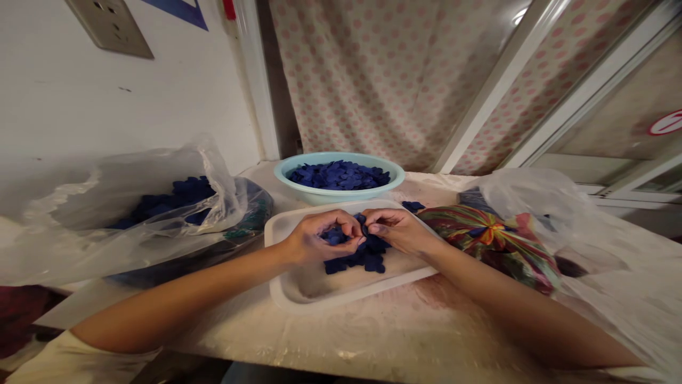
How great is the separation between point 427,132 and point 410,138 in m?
0.073

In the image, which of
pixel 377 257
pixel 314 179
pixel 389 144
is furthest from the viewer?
pixel 389 144

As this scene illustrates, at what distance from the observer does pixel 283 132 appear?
0.919m

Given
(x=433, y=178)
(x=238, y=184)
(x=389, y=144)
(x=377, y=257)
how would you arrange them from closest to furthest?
(x=377, y=257), (x=238, y=184), (x=433, y=178), (x=389, y=144)

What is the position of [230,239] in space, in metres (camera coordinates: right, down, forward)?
(-0.169, 0.103, 0.272)

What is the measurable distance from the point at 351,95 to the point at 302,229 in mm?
760

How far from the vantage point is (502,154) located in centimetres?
79.4

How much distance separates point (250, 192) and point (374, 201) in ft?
0.931

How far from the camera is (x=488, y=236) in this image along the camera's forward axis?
275 mm

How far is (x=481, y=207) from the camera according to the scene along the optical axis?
418 mm

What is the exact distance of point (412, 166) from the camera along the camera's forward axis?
886 mm

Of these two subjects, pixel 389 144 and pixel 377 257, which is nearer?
pixel 377 257

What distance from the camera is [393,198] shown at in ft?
1.675

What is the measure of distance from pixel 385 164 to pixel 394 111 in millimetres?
358

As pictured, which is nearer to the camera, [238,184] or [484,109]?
[238,184]

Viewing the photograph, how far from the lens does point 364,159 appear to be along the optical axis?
55.1 cm

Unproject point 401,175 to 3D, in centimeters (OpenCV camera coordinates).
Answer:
(17.5, -5.8, 43.4)

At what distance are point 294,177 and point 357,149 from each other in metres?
0.475

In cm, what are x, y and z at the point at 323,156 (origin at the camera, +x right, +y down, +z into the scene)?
(-3.4, -14.9, 51.6)

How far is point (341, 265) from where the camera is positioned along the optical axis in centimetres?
29.5

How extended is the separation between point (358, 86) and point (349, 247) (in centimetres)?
77.9

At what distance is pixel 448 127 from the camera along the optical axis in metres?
0.717

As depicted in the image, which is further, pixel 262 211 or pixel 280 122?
pixel 280 122
